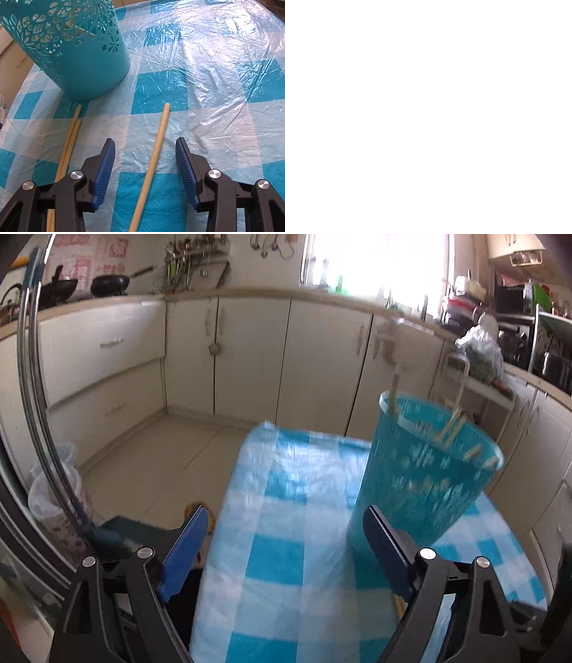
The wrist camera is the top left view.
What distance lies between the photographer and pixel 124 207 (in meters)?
0.115

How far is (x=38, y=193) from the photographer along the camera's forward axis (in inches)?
2.66

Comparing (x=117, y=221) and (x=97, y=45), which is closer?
(x=117, y=221)

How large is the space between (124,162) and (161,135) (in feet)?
0.126

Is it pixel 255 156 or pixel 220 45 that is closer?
pixel 255 156

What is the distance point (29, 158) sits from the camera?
170 millimetres

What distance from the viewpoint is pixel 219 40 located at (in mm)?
183

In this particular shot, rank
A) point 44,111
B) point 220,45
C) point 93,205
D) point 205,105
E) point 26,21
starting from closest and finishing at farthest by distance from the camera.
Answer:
point 93,205 < point 26,21 < point 205,105 < point 220,45 < point 44,111

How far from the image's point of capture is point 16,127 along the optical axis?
0.215 m

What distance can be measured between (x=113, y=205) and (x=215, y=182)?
83 mm

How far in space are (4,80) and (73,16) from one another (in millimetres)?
1189

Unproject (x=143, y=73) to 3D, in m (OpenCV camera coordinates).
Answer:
(0.001, -0.049, 0.190)

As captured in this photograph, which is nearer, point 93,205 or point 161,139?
point 93,205

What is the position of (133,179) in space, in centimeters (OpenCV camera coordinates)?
(-0.7, 5.0, 12.6)

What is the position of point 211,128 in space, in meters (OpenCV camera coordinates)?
(0.055, 0.011, 0.129)

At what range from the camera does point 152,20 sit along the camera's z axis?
0.257 m

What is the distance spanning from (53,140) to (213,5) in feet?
1.080

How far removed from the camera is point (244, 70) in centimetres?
14.8

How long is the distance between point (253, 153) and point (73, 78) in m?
0.177

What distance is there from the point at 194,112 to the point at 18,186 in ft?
0.710

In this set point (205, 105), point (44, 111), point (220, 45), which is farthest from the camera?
point (44, 111)

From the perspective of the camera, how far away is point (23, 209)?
0.051 metres

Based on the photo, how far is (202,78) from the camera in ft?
0.525
